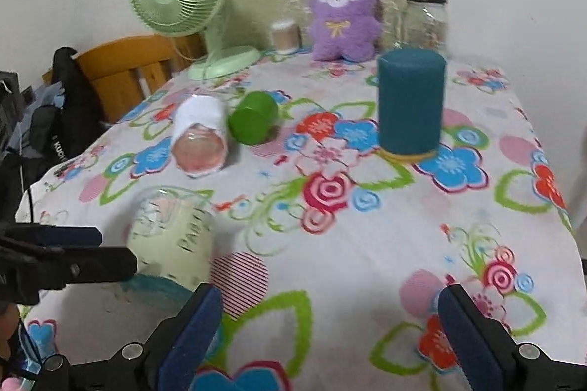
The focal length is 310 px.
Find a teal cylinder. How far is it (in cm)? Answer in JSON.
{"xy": [410, 73], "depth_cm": 23.5}
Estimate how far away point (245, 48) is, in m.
0.629
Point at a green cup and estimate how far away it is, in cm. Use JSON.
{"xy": [256, 114], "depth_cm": 32.3}
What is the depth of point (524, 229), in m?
0.228
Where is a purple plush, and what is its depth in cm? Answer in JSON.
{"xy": [344, 29], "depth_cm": 49.3}
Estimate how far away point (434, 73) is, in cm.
23.6
